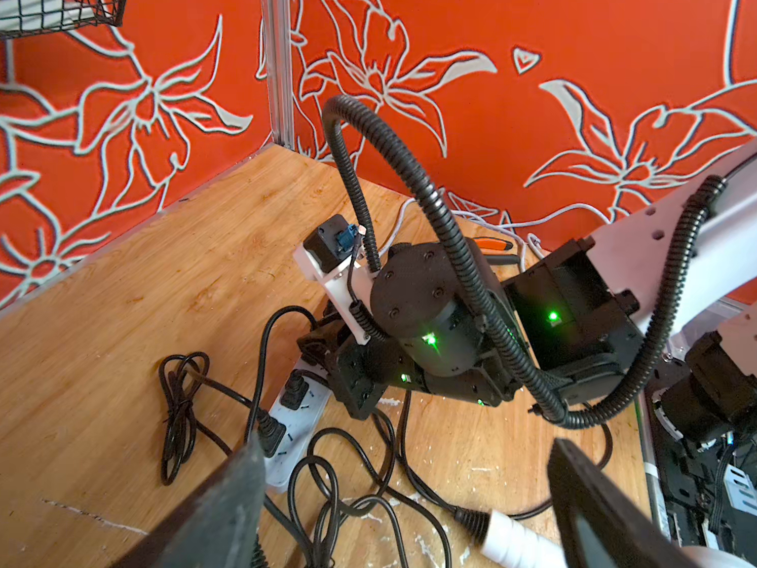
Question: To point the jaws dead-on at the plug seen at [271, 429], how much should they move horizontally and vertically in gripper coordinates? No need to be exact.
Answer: left 11 cm, down 17 cm

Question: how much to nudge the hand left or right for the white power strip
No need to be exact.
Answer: left 10 cm

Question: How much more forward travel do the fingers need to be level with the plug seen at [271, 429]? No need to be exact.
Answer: 14 cm

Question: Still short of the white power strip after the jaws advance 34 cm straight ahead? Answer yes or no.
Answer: no

